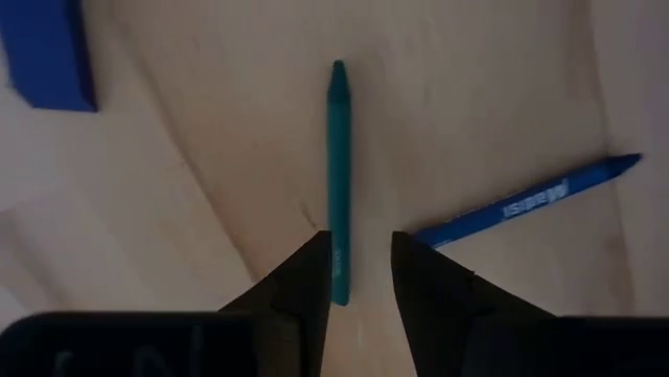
- Would the blue crayon at 593,174 be on the right or left hand side of a person looking over the camera's shoulder?
- right
- If this image were displayed mirrored, would the blue eraser show up on the right or left half?
- right
- Which image direction, right or left, takes a centred tool away from the blue eraser?
- right
- Suppose the image were accidentally flipped horizontally. Would the teal crayon at 338,90 then show up to the right or left of the blue crayon at 593,174?
- right
- Suppose a haze effect is added that grows stronger toward the bottom of the picture; which of the blue crayon at 593,174 or the blue eraser looks hazier?
- the blue crayon
